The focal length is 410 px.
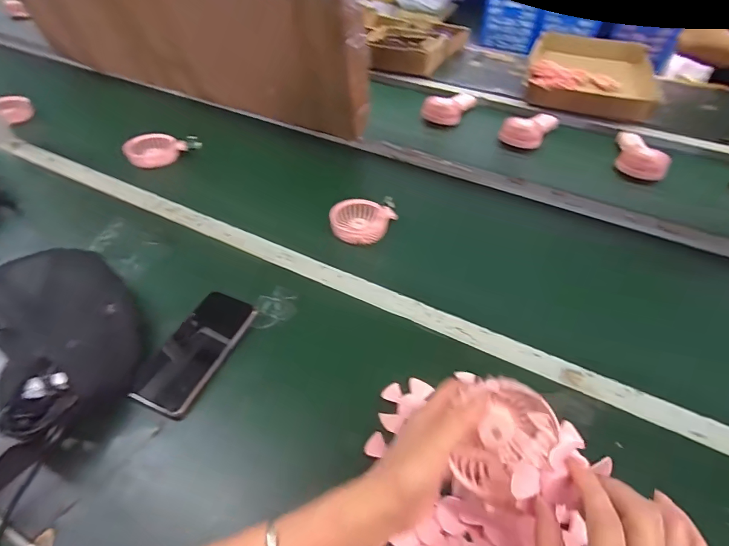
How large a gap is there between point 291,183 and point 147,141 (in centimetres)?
36.2

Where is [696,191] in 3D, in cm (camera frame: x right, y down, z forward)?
(64.4, -15.8, 80.2)

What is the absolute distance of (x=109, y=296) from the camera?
48.1 centimetres

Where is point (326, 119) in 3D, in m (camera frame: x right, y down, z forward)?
(-0.081, -0.329, 0.884)

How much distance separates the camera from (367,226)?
0.673 meters

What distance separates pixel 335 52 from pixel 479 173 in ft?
1.149

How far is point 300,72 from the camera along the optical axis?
0.799 metres

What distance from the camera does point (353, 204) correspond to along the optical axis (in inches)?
27.79

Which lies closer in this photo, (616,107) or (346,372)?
(346,372)

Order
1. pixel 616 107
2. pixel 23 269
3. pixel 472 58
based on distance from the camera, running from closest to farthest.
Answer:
pixel 23 269, pixel 616 107, pixel 472 58

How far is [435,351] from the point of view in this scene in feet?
1.981

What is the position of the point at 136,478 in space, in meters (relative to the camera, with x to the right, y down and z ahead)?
(-0.236, 0.213, 0.429)

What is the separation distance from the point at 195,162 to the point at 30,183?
0.391m

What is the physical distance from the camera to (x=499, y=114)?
100.8 cm

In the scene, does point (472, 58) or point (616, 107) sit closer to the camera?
point (616, 107)

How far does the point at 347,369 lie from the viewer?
2.069 ft

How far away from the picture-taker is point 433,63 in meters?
1.150

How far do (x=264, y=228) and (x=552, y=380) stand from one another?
85.6 centimetres

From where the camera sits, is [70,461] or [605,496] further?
[70,461]

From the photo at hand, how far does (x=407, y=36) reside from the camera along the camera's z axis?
48.07 inches

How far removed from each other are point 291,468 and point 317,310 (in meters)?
0.228

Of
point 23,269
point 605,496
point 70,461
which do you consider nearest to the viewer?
point 605,496

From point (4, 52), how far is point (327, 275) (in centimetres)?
148.9
